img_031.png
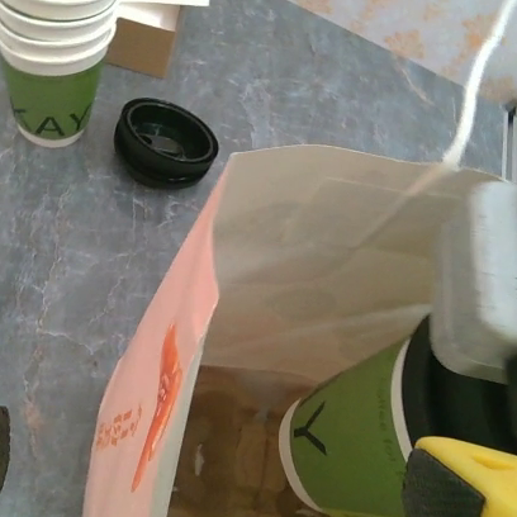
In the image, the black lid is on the left.
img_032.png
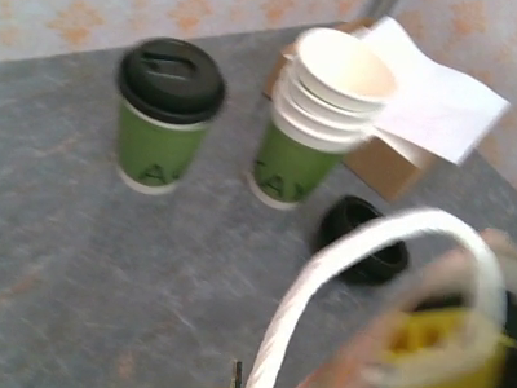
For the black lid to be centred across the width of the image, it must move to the right.
